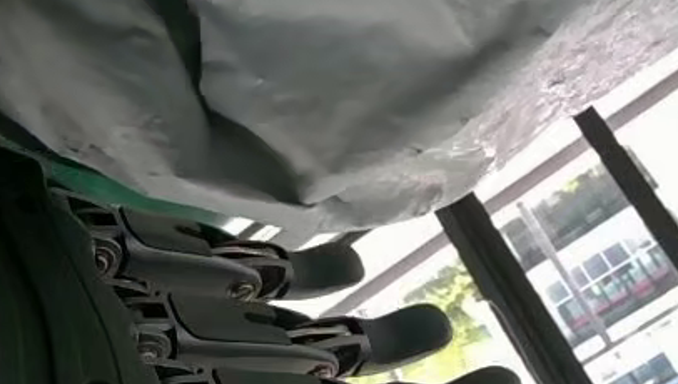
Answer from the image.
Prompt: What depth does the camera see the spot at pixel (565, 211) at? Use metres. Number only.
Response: 2.63

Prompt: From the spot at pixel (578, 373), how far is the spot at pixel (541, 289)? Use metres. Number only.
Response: 0.32

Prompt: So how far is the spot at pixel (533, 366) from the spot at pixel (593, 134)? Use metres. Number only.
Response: 0.89

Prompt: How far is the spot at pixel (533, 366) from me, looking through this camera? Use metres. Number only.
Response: 2.55

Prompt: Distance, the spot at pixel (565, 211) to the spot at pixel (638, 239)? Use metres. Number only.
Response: 0.28

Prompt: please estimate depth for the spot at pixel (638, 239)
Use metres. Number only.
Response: 2.49

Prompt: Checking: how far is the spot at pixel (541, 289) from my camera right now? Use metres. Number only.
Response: 2.62

